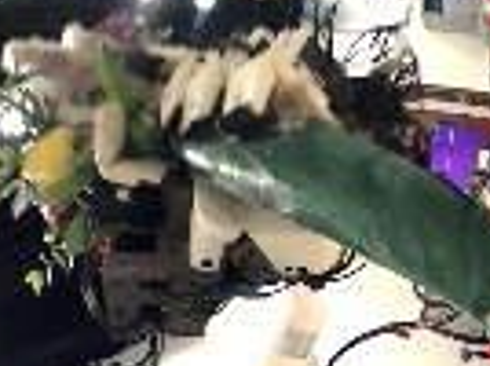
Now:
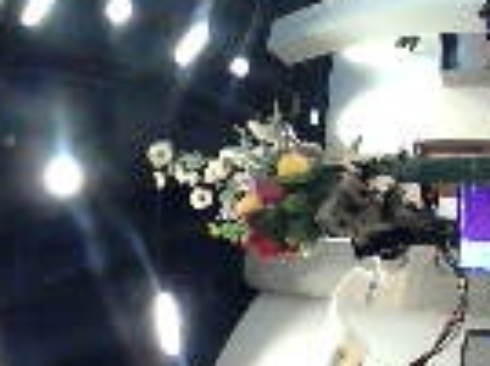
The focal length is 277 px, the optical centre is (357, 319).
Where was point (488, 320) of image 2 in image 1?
hidden
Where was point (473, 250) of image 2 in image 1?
hidden
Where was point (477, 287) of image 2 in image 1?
hidden
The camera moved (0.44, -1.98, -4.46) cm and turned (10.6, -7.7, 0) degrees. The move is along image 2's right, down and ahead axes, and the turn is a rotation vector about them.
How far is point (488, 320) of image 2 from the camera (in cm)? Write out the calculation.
In image 1: hidden, so can't triangulate
Depth by eye ≈ 252.1 cm
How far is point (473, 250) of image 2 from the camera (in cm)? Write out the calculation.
In image 1: hidden, so can't triangulate
Depth by eye ≈ 201.5 cm
